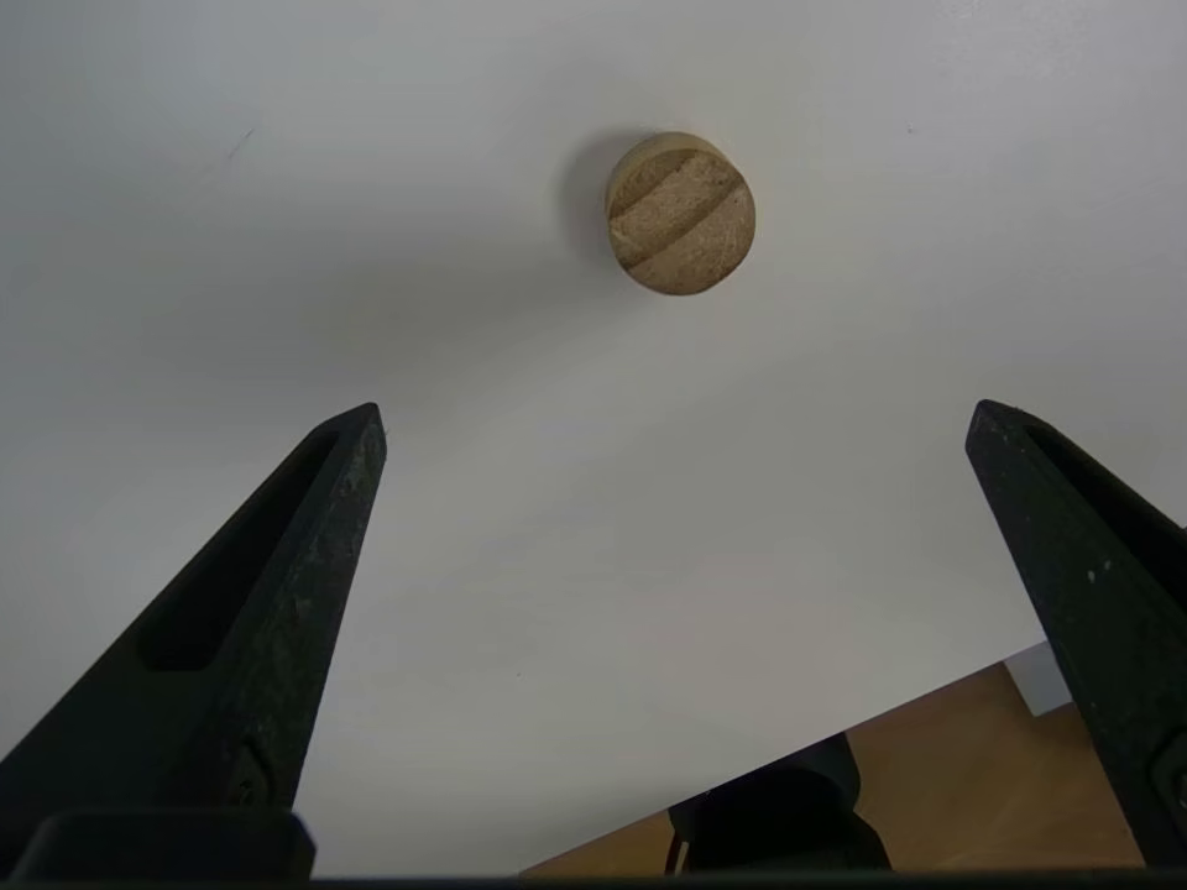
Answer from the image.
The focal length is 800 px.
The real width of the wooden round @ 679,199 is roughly 3 centimetres.
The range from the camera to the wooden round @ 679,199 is 17 centimetres.
